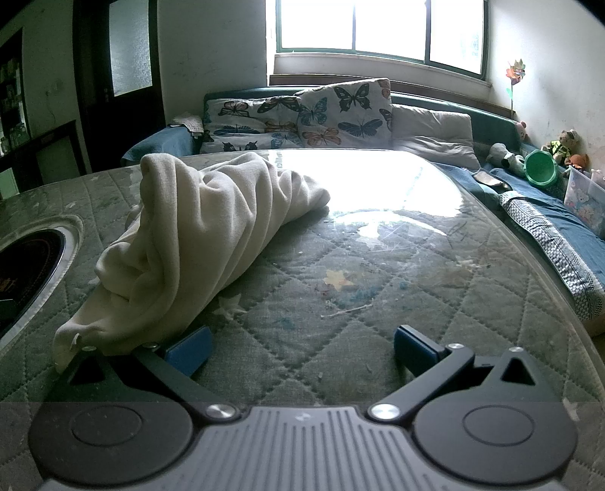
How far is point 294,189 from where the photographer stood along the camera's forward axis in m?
0.249

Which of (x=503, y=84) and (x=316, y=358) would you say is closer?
(x=316, y=358)

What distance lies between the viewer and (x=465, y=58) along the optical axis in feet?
6.210

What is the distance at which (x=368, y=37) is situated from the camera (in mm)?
1921

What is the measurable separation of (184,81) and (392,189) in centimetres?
196.7

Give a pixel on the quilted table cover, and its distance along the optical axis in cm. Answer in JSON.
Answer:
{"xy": [378, 295], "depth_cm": 18.8}

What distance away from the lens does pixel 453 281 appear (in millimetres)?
197

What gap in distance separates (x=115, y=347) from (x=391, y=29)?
2954 mm

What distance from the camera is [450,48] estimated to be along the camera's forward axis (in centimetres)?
186.1

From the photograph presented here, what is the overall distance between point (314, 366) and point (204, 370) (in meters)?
0.061

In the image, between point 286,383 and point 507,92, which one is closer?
point 286,383

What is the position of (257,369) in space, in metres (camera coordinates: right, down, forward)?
(-0.024, 0.059, 0.144)

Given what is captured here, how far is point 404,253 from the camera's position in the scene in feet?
0.739

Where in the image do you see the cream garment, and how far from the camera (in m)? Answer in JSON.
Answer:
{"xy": [197, 241], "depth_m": 0.143}

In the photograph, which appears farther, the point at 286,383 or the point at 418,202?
the point at 418,202

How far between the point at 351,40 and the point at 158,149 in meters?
2.055

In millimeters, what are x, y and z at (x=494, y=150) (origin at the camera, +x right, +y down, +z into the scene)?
(1355, -787, 1525)

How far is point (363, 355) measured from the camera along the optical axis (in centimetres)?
15.0

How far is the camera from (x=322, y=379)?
0.139 m
